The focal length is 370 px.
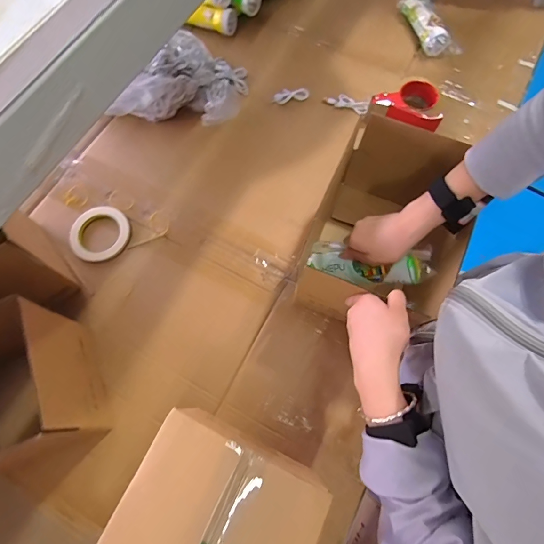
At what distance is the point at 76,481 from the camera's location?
21.96 inches

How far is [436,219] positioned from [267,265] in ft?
1.008

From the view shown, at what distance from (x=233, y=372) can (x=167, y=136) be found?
505mm

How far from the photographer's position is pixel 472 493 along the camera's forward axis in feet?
0.859

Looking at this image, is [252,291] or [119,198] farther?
[119,198]

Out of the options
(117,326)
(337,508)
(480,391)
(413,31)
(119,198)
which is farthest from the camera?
(413,31)

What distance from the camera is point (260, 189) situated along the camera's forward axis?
73.3 centimetres

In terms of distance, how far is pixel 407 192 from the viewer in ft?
2.165

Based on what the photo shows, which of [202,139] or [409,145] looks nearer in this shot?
[409,145]

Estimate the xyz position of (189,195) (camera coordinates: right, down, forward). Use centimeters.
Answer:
(-16.2, -15.0, 71.9)

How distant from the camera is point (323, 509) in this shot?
0.344 m

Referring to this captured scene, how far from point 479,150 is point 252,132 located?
1.605 feet

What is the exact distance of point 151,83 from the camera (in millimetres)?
705

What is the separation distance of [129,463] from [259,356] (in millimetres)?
255

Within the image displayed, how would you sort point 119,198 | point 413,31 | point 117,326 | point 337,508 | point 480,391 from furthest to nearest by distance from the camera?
point 413,31
point 119,198
point 117,326
point 337,508
point 480,391

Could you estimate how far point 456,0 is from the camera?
919mm

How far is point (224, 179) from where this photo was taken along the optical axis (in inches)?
28.96

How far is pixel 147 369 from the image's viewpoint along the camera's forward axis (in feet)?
2.007

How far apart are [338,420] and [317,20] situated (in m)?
0.902

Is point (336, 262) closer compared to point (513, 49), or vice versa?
point (336, 262)

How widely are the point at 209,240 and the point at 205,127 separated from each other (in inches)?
10.23

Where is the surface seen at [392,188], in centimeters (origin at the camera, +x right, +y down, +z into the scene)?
(21.9, -15.1, 66.6)

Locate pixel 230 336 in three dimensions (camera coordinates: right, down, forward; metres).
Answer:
(-0.071, 0.111, 0.629)
